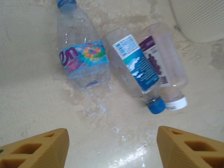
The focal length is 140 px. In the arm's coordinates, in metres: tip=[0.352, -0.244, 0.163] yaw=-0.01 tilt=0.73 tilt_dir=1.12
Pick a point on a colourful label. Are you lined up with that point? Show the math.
Colourful label: at (82, 57)
Spot straight below the gripper: (80, 119)
Error right in the picture ~ -0.009 m
Error up in the picture ~ 0.087 m
Picture right, in the arm's axes = (cos(yaw), sin(yaw)) = (cos(-0.01), sin(-0.01)) = (1.000, -0.010)
Picture up, in the arm's axes = (-sin(yaw), cos(yaw)) = (0.010, 1.000)
Move = error right * picture right + error up * picture up = -0.009 * (1.000, -0.010) + 0.087 * (0.010, 1.000) = (-0.008, 0.087) m
Target = tip + move = (0.352, -0.244) + (-0.008, 0.087) = (0.344, -0.157) m
Length of the move = sqrt((-0.008)**2 + 0.087**2) = 0.087 m
Lined up (within 0.02 m)? 0.087 >= 0.02, so no
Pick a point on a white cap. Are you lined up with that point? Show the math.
White cap: at (176, 103)
Spot straight below the gripper: (80, 119)
Error right in the picture ~ 0.162 m
Error up in the picture ~ 0.027 m
Picture right, in the arm's axes = (cos(yaw), sin(yaw)) = (cos(-0.01), sin(-0.01)) = (1.000, -0.010)
Picture up, in the arm's axes = (-sin(yaw), cos(yaw)) = (0.010, 1.000)
Move = error right * picture right + error up * picture up = 0.162 * (1.000, -0.010) + 0.027 * (0.010, 1.000) = (0.162, 0.025) m
Target = tip + move = (0.352, -0.244) + (0.162, 0.025) = (0.514, -0.219) m
Length of the move = sqrt(0.162**2 + 0.025**2) = 0.164 m
Lined up (within 0.02 m)? 0.164 >= 0.02, so no
